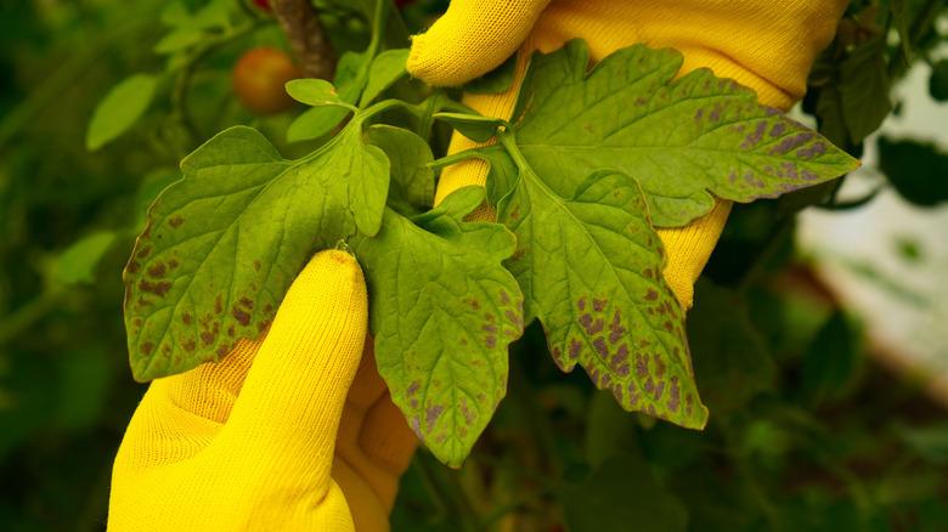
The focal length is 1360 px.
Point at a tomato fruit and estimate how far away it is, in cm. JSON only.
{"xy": [264, 80], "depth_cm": 47.5}
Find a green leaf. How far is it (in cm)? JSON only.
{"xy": [661, 133], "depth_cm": 36.6}
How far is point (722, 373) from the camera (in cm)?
47.5
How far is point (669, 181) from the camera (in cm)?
36.1
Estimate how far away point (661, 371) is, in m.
0.343
